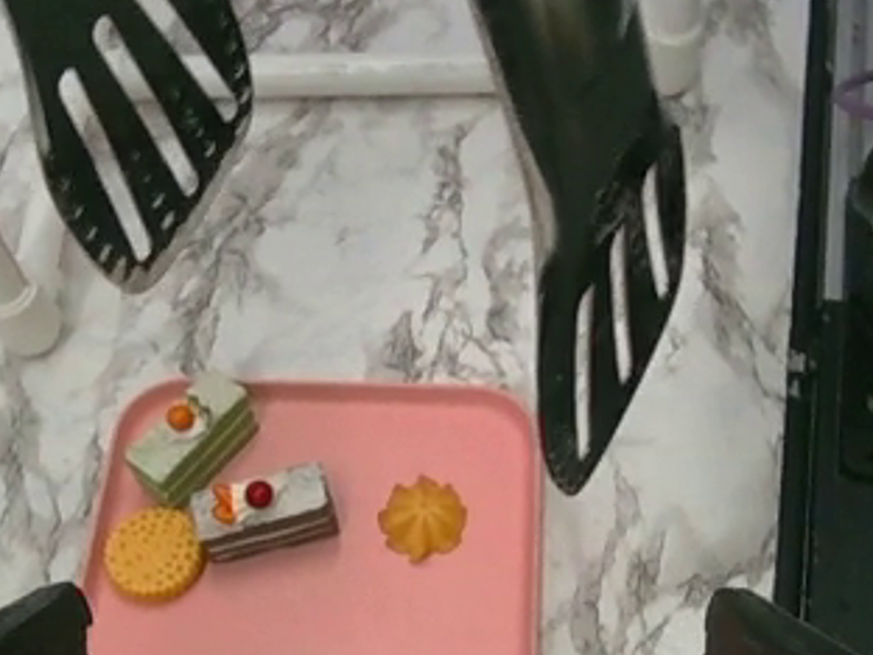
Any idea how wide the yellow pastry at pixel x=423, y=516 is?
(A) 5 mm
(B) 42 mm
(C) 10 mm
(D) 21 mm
(B)
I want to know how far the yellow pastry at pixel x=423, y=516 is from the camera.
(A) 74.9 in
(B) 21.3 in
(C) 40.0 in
(B)
